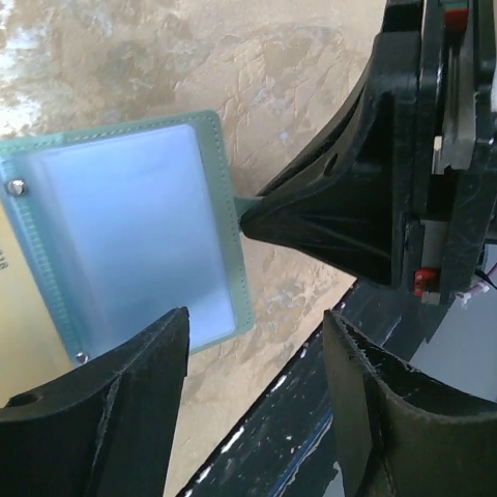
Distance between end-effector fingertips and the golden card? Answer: 8.8 cm.
